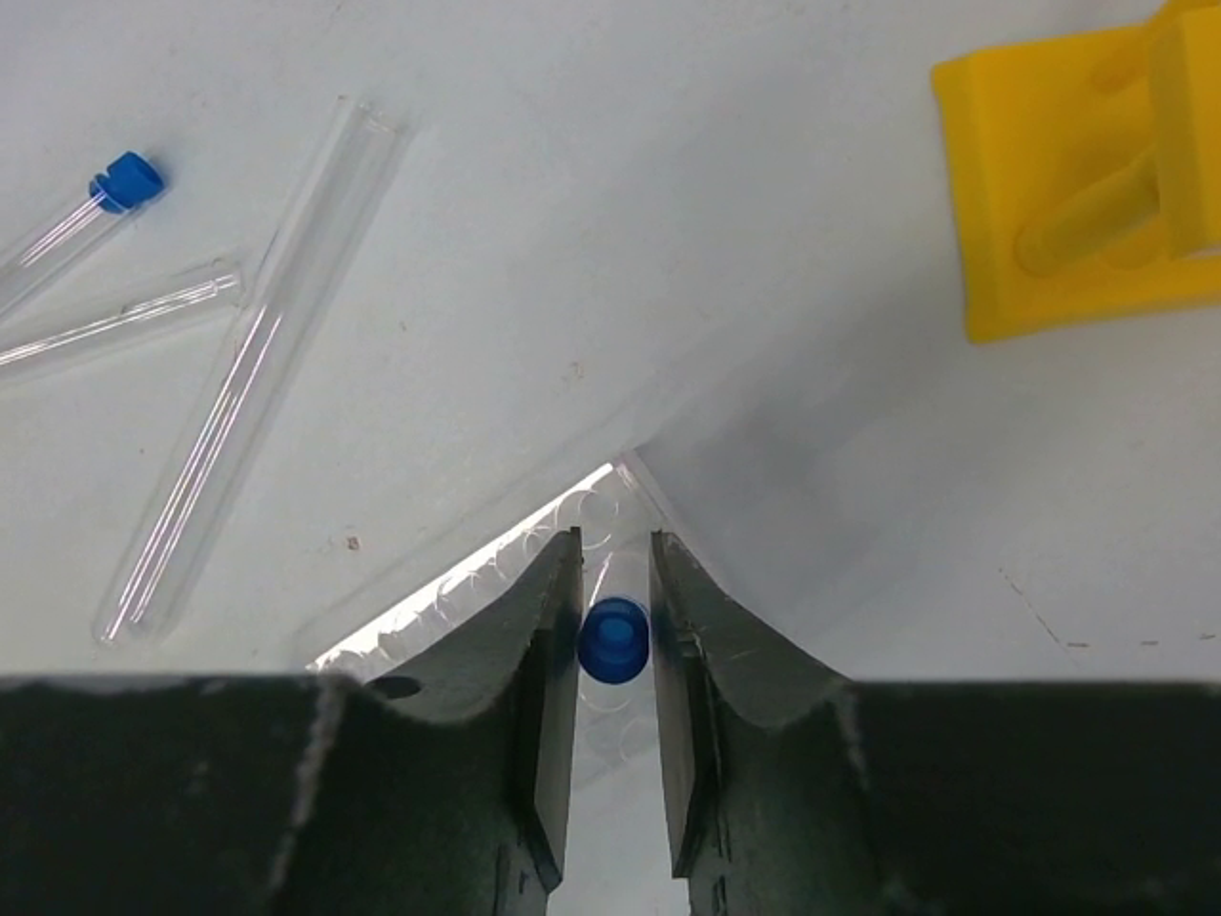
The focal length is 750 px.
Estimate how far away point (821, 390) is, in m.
0.21
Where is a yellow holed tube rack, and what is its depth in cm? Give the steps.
Position in the image: (1082, 138)
Endpoints: (1075, 37), (1113, 315)
Size in pixels = √((1113 - 1075)² + (315 - 37)²) = 281 px
True size ≈ 7.3 cm
Distance from the camera = focal length · true size / size in pixels = 750 · 7.3 / 281 = 19.5 cm
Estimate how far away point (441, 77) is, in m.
0.22
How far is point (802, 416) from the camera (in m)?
0.21
